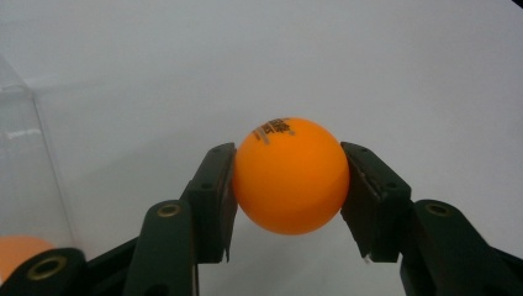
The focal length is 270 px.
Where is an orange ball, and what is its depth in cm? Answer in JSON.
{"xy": [291, 164], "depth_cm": 6.7}
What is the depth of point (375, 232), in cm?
6.7
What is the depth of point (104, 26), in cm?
21.0
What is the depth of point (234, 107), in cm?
19.8
